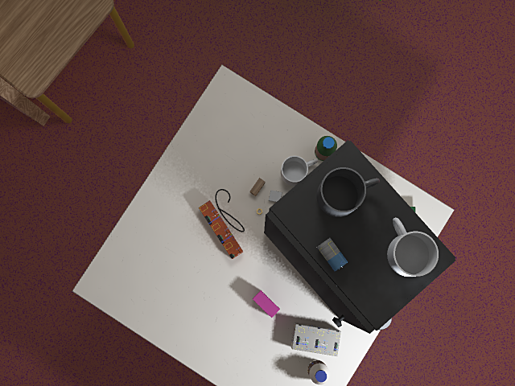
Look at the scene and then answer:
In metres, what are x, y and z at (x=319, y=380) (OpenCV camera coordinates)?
(0.161, 0.486, 2.002)

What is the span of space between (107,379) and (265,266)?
3.371 ft

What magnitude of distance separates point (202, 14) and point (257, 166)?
1049mm

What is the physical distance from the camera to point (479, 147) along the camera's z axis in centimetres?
297.0

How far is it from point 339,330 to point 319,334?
5.8 centimetres

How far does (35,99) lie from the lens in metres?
2.997

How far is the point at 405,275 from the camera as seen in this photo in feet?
5.048

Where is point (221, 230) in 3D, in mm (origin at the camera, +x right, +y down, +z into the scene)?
(-100, 104, 2153)

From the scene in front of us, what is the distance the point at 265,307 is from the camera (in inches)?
82.62

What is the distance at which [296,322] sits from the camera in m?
2.162

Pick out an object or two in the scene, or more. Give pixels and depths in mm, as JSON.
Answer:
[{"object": "bottle", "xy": [319, 372], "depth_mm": 2005}]

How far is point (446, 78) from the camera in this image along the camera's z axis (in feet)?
9.846

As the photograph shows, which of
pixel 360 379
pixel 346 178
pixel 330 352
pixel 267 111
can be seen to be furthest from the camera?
pixel 360 379

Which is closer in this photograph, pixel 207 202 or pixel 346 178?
pixel 346 178

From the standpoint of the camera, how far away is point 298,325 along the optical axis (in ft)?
6.853

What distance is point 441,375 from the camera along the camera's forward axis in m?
2.874

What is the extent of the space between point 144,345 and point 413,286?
1.563m

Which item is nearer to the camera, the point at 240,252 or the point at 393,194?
the point at 393,194
